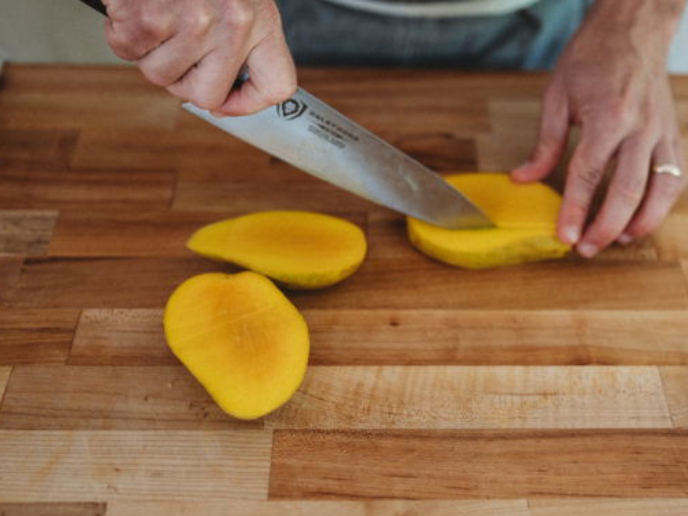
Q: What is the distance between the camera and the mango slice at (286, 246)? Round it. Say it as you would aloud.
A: sixty-two centimetres
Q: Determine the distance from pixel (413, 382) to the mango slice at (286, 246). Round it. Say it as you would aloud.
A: twelve centimetres
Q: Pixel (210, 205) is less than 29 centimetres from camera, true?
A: no
